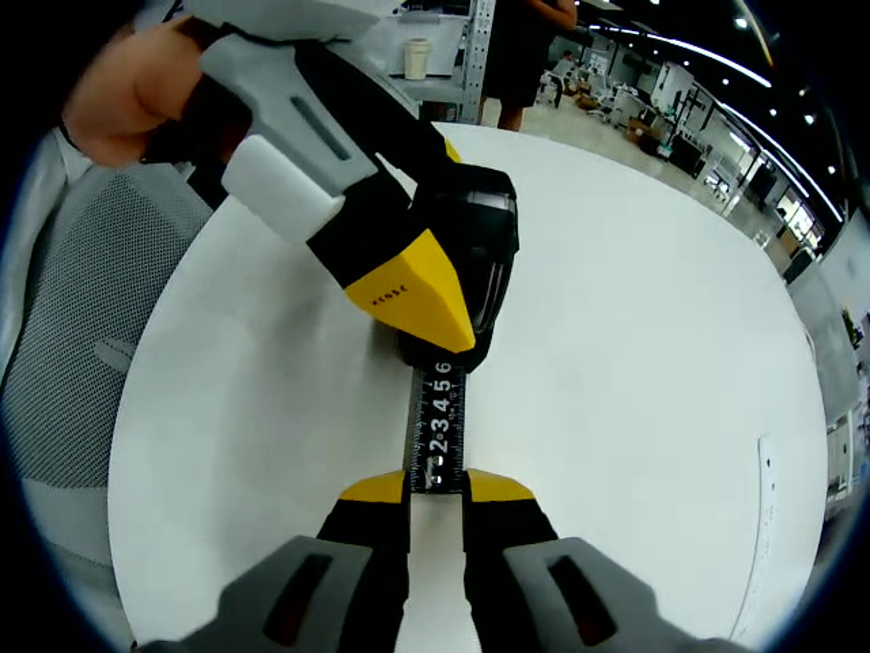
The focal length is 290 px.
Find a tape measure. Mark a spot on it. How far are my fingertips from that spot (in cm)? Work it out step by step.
Where the fingertips would meet: pixel (449, 467), depth ≈ 12.5 cm
Tape measure: pixel (437, 429), depth ≈ 12.4 cm
Ahead = object depth - fingertip depth = 12.4 - 12.5 = -0.1 cm
Right of the fingertips ≈ -0.6 cm
Down from the fingertips ≈ -2.0 cm
Distance = √(ahead² + right² + down²) = √((-0.1)² + (-0.6)² + (-2.0)²) = 2.1 cm
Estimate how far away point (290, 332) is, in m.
0.160
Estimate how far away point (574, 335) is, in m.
0.173
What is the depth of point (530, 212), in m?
0.234
